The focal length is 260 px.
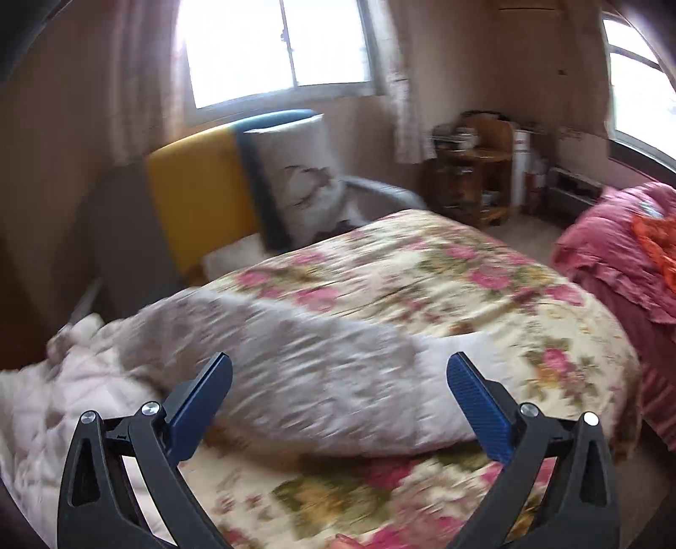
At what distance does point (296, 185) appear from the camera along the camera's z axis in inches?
36.27

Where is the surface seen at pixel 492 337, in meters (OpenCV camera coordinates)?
(0.187, 0.064, 0.273)

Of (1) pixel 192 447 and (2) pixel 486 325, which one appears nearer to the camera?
(1) pixel 192 447

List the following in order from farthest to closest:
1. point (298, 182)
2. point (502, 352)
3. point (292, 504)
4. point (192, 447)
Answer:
point (298, 182)
point (502, 352)
point (292, 504)
point (192, 447)

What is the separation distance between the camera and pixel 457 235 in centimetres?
48.3

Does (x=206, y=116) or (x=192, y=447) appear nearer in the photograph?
(x=192, y=447)

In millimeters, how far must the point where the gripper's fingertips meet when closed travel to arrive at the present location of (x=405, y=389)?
101

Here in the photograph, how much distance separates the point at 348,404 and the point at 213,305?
187 millimetres

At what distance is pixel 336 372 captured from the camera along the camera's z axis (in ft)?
0.691

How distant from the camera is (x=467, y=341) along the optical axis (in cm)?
24.6

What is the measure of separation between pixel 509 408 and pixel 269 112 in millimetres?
1473

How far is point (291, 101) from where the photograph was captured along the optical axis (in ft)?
3.729

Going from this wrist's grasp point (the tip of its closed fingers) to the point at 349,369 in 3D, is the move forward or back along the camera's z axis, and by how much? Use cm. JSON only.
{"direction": "forward", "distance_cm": 8.3}

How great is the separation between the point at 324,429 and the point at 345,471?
0.166 feet

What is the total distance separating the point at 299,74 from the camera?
1.091 m

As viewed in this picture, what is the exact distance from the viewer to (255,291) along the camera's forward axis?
428 millimetres

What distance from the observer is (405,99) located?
1.145 meters

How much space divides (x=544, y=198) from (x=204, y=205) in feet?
8.343

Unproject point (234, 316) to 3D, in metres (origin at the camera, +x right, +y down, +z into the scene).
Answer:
(-0.112, 0.034, 0.265)

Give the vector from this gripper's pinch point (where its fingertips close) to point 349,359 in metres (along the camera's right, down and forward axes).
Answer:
(0.008, 0.028, 0.090)

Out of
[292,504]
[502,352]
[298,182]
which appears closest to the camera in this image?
[292,504]

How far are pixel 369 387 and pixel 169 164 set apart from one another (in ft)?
3.592

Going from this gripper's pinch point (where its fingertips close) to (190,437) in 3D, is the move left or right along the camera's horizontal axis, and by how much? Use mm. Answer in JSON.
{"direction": "left", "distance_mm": 50}

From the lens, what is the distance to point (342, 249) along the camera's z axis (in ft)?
1.651

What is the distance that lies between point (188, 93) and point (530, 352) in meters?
1.517

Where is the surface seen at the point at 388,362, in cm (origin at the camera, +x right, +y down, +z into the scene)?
(4.3, 6.7, 21.7)

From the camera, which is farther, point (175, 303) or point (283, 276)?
point (283, 276)
